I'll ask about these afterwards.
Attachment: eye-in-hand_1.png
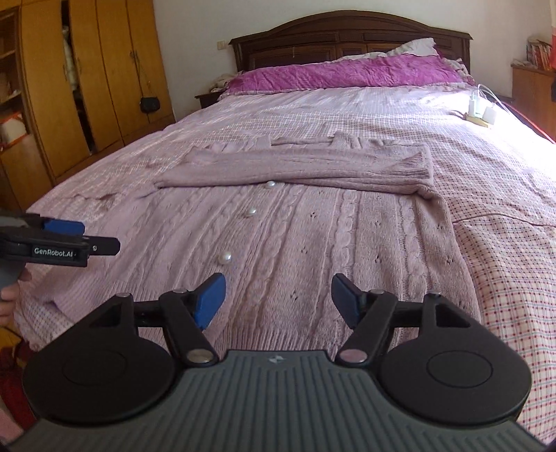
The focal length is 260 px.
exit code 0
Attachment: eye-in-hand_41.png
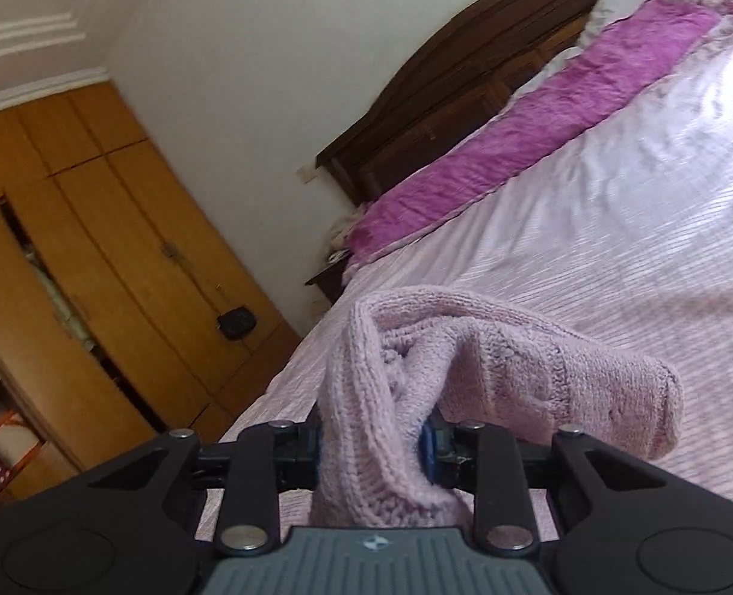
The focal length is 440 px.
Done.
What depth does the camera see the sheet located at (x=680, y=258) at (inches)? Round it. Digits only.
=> 14
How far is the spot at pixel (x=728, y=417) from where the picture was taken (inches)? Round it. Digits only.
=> 8
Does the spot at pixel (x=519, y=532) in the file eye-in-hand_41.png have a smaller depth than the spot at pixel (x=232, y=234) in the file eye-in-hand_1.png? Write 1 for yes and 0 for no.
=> 1
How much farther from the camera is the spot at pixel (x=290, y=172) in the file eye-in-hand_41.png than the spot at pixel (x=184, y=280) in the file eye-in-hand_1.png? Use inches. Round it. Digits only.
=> 87
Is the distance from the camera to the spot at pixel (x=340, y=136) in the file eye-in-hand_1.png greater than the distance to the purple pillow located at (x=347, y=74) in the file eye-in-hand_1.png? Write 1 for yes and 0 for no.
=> 0
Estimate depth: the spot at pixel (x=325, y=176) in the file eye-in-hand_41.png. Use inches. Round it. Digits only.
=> 93
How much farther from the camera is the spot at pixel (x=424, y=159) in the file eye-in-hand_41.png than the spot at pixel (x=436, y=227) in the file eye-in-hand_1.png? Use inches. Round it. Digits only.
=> 69
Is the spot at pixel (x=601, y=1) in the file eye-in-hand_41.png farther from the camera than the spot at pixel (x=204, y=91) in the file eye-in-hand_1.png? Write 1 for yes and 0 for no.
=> 0
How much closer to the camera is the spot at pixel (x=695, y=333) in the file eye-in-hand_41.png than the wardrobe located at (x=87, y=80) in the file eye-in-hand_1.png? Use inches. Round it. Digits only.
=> 50
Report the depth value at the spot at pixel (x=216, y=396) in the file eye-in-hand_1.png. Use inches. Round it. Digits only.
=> 2
